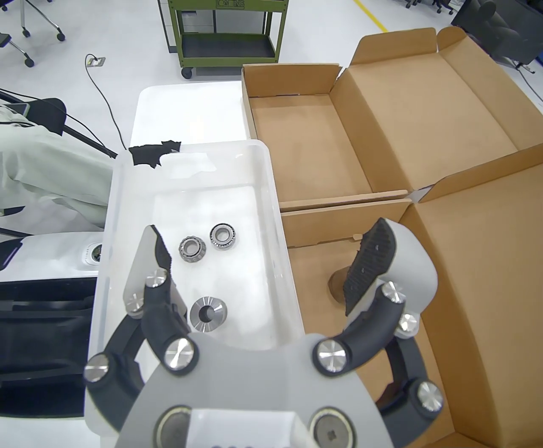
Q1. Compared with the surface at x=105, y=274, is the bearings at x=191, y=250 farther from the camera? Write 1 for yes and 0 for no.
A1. 1

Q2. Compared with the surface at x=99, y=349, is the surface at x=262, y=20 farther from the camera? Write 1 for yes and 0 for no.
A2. 1

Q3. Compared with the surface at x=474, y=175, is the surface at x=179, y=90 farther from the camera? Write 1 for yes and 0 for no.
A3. 1

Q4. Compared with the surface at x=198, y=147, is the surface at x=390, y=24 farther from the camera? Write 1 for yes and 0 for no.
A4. 1

